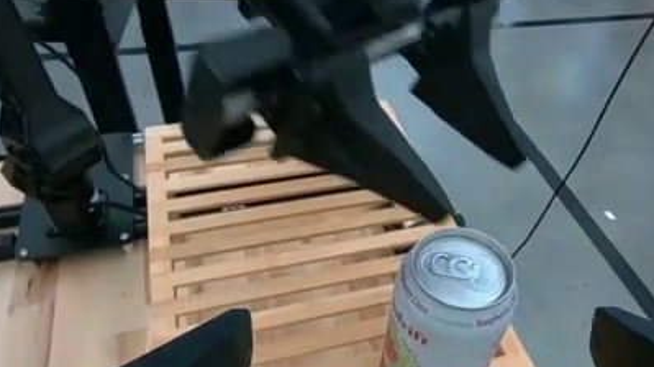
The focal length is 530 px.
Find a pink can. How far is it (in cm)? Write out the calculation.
Pixel: (443, 326)
Edge pixels: (388, 312), (502, 335)
Span in the image = √((502 − 388)² + (335 − 312)²) = 116 px
Actual span ≈ 6.3 cm
Distance = focal length × actual span / span in the image = 530 × 6.3 / 116 = 28.8 cm
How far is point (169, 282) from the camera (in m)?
0.40
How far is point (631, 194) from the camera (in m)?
2.08
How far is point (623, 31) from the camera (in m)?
3.01
